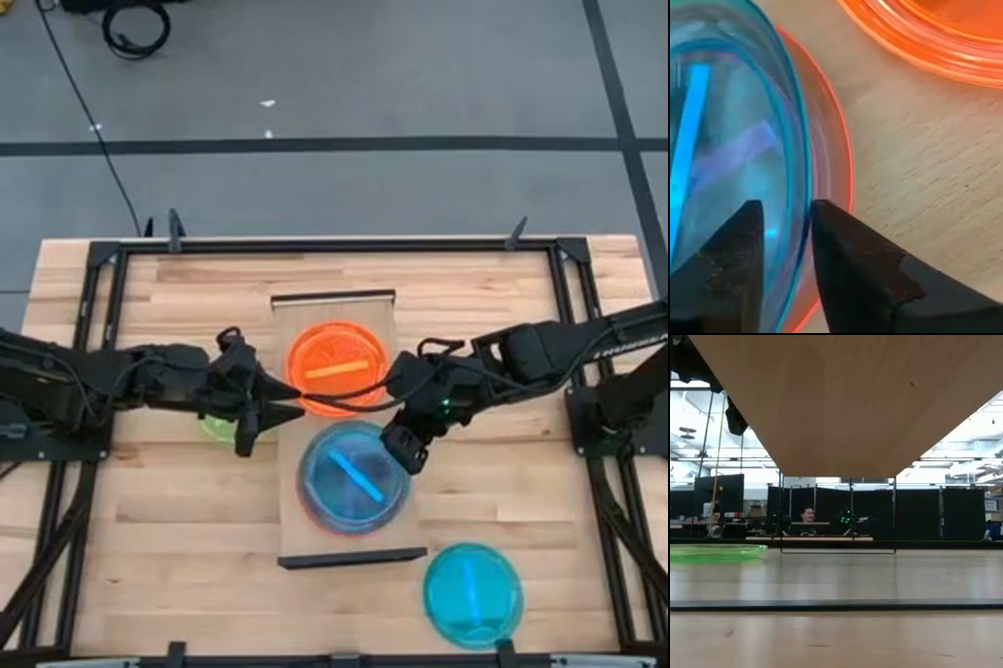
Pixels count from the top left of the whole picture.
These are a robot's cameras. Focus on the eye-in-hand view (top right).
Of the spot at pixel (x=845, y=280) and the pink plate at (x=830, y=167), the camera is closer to the spot at pixel (x=845, y=280).
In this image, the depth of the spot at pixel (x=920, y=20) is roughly 161 millimeters.
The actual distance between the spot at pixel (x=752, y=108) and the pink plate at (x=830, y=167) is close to 39 millimeters.
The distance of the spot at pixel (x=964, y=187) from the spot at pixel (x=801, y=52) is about 83 millimeters.
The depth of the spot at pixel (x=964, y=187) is 156 millimeters.
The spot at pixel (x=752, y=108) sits 164 millimeters from the camera.
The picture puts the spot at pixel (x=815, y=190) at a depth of 155 millimeters.
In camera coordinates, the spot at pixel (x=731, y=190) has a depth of 169 millimeters.
